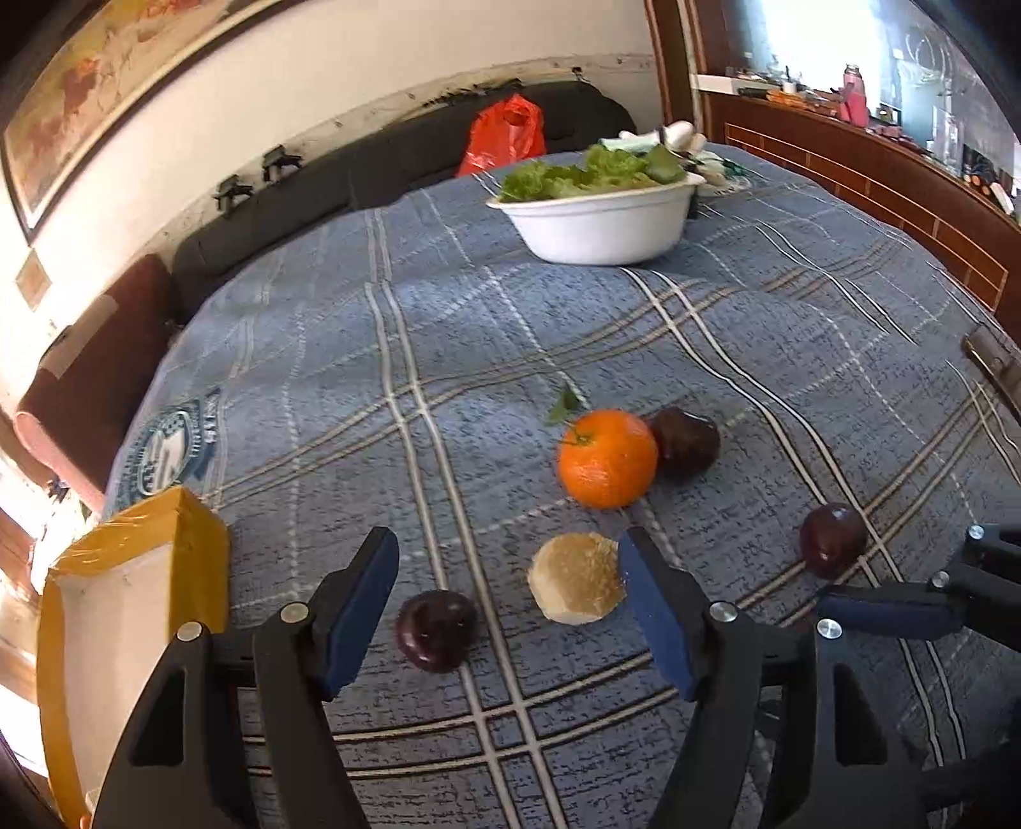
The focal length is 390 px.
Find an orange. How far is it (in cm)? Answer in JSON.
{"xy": [607, 458], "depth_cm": 13.1}
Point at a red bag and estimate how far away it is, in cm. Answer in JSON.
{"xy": [505, 136], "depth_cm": 76.8}
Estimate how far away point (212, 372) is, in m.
0.306
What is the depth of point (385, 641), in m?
0.131
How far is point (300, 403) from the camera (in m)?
0.220
